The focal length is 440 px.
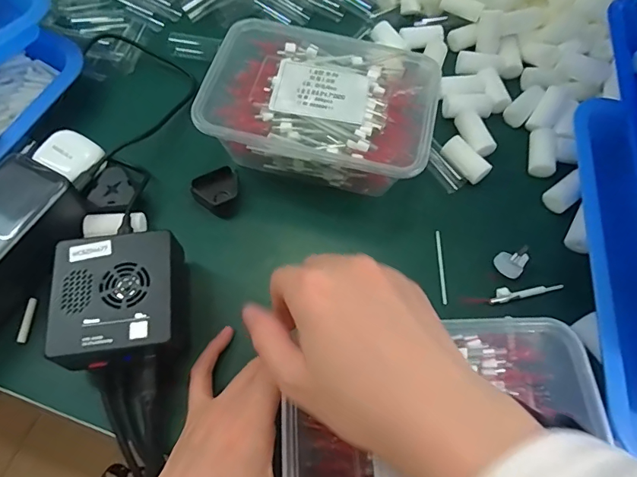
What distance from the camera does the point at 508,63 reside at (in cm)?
41.9

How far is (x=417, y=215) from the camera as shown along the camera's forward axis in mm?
358

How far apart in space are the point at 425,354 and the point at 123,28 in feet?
1.36

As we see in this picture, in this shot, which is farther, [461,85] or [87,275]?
[461,85]

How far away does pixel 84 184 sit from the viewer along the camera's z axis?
1.096 ft

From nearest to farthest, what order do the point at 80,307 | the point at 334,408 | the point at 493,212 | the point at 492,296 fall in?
the point at 334,408 → the point at 80,307 → the point at 492,296 → the point at 493,212

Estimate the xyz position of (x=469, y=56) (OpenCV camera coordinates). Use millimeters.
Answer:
(145, -175, 425)

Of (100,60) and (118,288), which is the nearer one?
(118,288)

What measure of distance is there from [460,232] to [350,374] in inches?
8.24

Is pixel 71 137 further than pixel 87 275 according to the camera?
Yes

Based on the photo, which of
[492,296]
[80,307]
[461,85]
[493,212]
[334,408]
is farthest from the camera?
[461,85]

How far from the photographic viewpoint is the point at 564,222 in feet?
1.15

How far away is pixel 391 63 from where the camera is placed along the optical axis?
357 millimetres

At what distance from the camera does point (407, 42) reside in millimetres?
426

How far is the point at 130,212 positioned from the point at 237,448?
7.42 inches

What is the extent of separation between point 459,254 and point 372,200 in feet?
0.27

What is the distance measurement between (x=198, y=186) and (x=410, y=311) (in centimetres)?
22.4

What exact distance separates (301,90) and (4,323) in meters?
0.26

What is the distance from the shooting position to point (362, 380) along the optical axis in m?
0.17

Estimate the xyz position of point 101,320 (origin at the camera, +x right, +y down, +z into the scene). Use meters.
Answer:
(-0.129, 0.049, 0.263)

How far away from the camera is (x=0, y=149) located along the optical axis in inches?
13.11

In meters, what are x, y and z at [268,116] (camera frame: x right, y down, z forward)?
(-0.037, -0.090, 0.325)

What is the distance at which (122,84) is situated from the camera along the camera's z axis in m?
0.41
